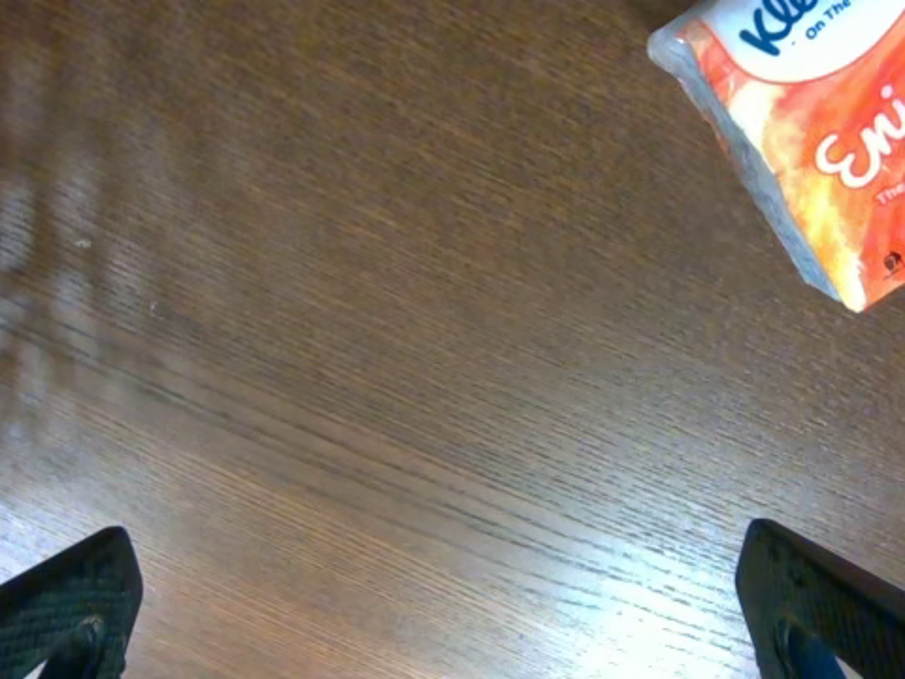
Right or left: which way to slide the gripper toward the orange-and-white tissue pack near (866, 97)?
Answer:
Right
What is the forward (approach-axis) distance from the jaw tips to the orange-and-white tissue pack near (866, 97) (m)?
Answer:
0.053 m
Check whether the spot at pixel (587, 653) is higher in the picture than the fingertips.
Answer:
No
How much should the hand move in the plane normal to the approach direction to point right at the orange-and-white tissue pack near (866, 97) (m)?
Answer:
0.081 m right, 0.063 m up
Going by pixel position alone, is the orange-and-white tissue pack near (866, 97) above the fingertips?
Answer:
Yes
